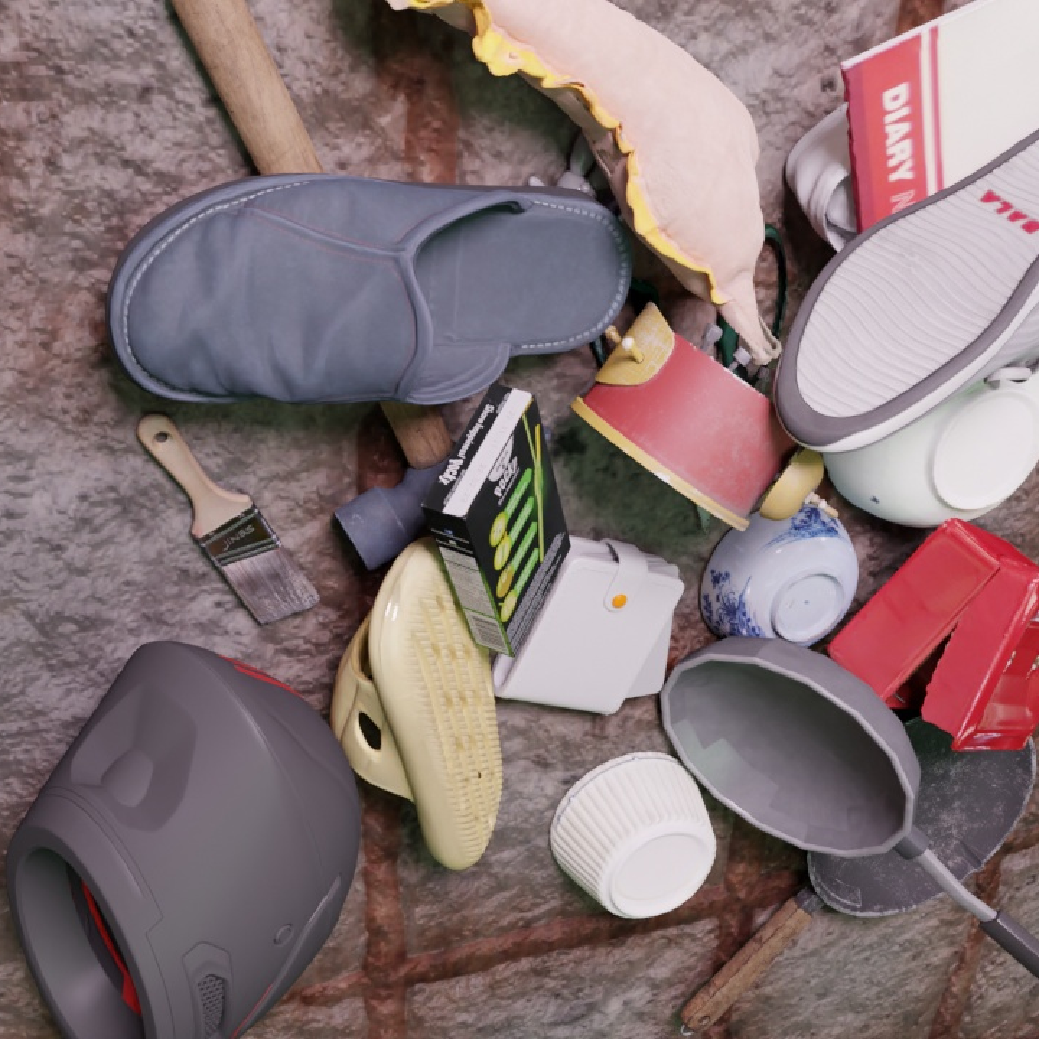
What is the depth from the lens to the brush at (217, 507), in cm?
72.6
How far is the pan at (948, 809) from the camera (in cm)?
103.1
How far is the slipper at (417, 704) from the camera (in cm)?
78.6
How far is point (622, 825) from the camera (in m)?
0.891
